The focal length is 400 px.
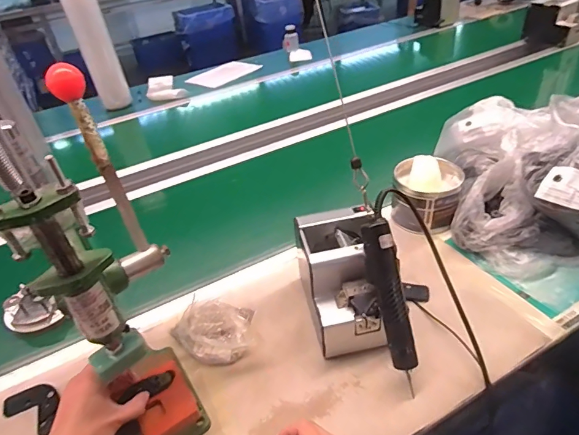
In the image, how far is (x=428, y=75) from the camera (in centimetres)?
144.0

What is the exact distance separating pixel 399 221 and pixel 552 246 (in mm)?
262

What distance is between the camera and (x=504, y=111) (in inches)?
31.32

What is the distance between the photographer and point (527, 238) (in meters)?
0.683

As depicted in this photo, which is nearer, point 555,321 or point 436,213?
point 555,321

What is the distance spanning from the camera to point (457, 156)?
0.847 metres

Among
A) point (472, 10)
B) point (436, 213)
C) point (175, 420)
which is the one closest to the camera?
point (175, 420)

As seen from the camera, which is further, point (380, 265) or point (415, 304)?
point (415, 304)

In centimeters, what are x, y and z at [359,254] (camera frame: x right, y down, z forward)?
(9.7, 5.2, 55.9)

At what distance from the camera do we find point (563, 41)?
4.932ft

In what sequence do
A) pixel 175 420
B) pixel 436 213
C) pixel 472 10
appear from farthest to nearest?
1. pixel 472 10
2. pixel 436 213
3. pixel 175 420

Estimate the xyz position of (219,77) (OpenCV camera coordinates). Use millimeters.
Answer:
(-327, -651, 1844)

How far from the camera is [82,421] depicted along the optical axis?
0.443 metres

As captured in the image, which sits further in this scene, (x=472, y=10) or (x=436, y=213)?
(x=472, y=10)

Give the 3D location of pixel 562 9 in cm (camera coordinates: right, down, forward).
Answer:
(100.1, -76.3, 147.1)

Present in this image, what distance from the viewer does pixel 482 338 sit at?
0.611 metres

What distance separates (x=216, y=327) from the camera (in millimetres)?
636

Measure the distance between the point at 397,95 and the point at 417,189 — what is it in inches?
28.69

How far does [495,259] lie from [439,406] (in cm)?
29.7

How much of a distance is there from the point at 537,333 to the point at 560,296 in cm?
9.6

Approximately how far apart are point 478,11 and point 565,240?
171.2 centimetres

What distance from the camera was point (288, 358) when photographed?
60.3 centimetres

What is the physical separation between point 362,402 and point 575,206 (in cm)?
44.2
